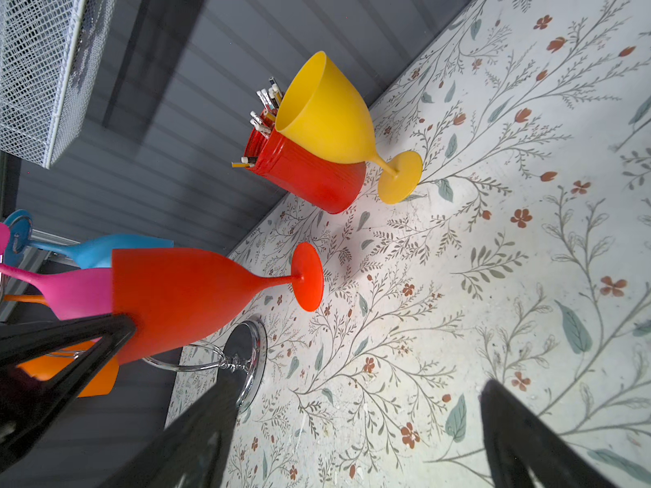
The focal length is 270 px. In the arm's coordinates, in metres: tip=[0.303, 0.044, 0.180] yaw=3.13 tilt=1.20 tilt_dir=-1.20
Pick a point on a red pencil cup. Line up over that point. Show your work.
Red pencil cup: pixel (322, 181)
Going straight down, the gripper lands at: (518, 411)
Error right in the picture ≈ -0.162 m
Error up in the picture ≈ 0.273 m
Picture right, in the arm's axes = (cos(yaw), sin(yaw)) = (cos(3.13), sin(3.13)) = (-1.000, 0.012)
Picture up, in the arm's axes = (-sin(yaw), cos(yaw)) = (-0.012, -1.000)
Move = error right × picture right + error up × picture up = -0.162 × (-1.000, 0.012) + 0.273 × (-0.012, -1.000) = (0.159, -0.275) m
Target = tip + move = (0.303, 0.044) + (0.159, -0.275) = (0.462, -0.231) m
Distance to move = √(0.159² + (-0.275)²) = 0.318 m
Lined up to begin with (within 0.02 m)? 0.318 ≥ 0.02, so no
